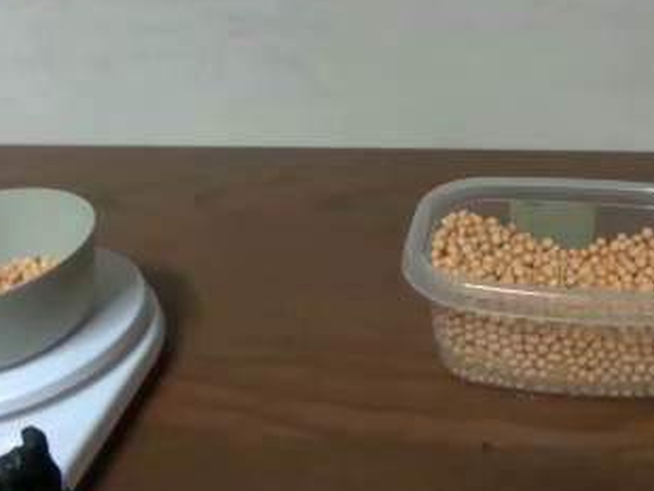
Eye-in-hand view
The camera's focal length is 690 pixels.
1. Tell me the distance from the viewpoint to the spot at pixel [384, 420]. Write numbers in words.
three hundred thirty-five millimetres
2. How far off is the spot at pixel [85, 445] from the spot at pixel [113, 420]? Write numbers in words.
twenty-two millimetres
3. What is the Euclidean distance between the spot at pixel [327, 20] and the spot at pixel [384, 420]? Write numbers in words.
three hundred sixty-six millimetres
